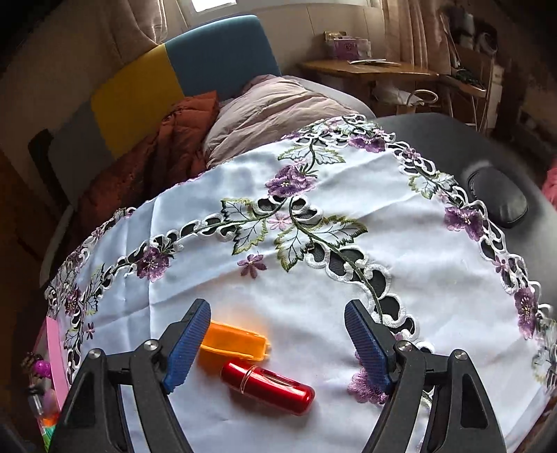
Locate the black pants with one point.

not in view

How far is pixel (287,356) from me, looking through this camera?

15.6cm

What's the depth of the white cloth at (313,286) in this frame?

18.7cm

I'd like to know the distance between the orange case at (233,343) and pixel (296,356).

5.1cm

Which is farther from the spot the photo was taken from, the red tube or pixel (148,311)?

pixel (148,311)

